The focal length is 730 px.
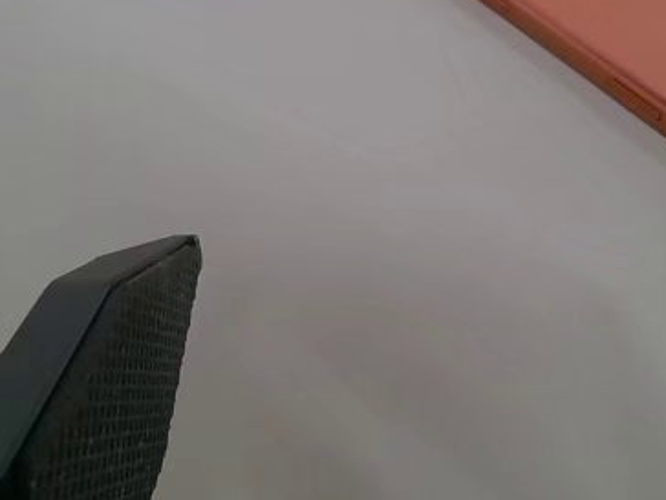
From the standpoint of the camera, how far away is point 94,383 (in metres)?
0.070

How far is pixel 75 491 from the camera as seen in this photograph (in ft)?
0.217

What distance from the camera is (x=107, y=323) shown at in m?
0.073

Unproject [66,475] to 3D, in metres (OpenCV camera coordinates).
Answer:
(-0.023, 0.019, 0.065)

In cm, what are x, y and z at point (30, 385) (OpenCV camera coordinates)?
(-2.6, 1.2, 6.5)

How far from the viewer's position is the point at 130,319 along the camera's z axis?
80 millimetres

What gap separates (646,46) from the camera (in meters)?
0.194

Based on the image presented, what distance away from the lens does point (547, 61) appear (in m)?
0.207

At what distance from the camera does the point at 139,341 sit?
0.269 feet

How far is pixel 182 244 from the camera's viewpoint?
102mm

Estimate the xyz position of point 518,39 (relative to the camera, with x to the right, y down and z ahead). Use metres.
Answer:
(0.057, -0.064, 0.213)

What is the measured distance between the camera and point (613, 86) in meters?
0.190
